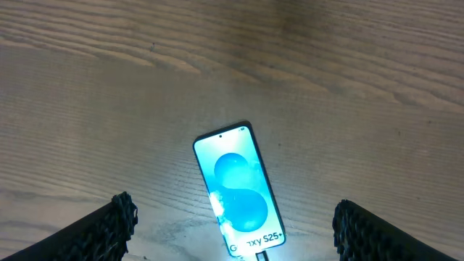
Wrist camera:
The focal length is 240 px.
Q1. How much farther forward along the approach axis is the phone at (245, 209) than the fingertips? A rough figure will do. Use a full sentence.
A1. The gripper's remaining advance to be level with the phone at (245, 209) is 0.15 m.

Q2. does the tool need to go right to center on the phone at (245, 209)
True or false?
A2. true

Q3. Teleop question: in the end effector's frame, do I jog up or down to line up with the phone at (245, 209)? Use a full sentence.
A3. In the gripper's own frame, pointing straight at the phone at (245, 209) requires the gripper to move down.

